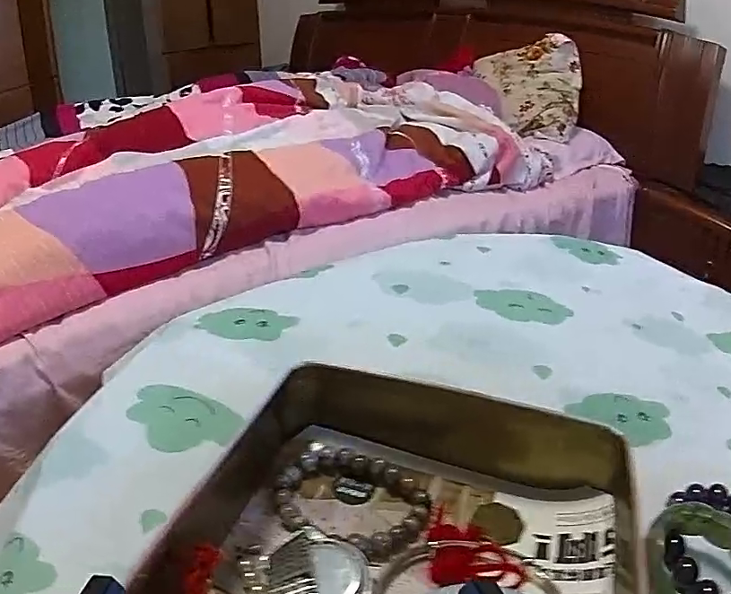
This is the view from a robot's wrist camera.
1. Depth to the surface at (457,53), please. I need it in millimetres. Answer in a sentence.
The z-distance from the camera to the surface at (457,53) is 1824 mm.
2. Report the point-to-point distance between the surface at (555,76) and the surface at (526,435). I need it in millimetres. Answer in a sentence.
The distance of the surface at (555,76) from the surface at (526,435) is about 1592 mm.
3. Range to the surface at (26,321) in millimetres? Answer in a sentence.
Judging by eye, the surface at (26,321) is 623 mm from the camera.
